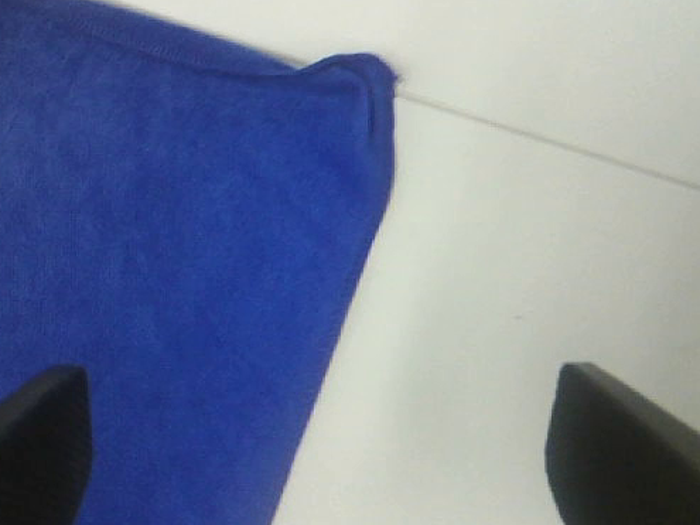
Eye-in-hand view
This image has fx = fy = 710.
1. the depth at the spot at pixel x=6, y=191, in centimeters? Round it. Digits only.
36
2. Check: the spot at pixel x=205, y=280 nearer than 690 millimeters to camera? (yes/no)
yes
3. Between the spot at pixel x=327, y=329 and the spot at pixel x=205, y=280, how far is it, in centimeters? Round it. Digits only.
7
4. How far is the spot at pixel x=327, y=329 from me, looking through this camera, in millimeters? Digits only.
347
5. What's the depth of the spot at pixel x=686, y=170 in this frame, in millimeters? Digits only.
352
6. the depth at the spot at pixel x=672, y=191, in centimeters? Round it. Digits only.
35
